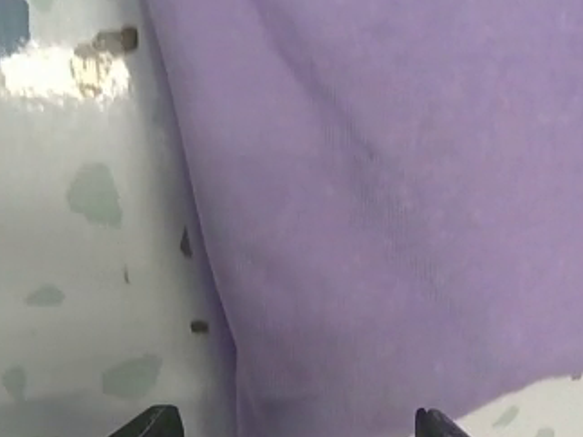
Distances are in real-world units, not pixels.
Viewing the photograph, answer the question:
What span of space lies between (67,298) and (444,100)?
117 mm

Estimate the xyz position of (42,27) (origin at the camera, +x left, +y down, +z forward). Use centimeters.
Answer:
(5.5, -4.2, 16.5)

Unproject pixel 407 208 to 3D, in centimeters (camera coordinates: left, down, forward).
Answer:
(-3.2, -0.3, 19.7)

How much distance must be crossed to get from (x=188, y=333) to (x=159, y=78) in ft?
0.21

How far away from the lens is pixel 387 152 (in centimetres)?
19.6

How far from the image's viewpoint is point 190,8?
0.584 ft

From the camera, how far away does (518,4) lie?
0.22 metres

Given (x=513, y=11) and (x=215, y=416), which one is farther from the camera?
(x=513, y=11)

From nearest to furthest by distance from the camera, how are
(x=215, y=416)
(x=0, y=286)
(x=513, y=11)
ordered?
1. (x=0, y=286)
2. (x=215, y=416)
3. (x=513, y=11)

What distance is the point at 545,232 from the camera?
222 millimetres

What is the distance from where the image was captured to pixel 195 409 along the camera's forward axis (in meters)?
0.18

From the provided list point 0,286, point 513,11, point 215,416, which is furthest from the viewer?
point 513,11

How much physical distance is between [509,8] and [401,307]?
3.82 inches

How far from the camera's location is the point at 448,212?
0.20m

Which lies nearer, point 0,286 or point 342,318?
point 0,286

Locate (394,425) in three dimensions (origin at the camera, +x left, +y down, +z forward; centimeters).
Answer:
(-3.0, 6.0, 19.9)

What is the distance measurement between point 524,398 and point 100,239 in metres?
0.15

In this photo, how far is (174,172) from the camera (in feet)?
0.59

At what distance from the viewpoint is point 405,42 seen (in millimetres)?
203

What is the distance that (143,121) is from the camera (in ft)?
0.57

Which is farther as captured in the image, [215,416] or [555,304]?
[555,304]

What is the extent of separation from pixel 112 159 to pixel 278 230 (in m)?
0.04
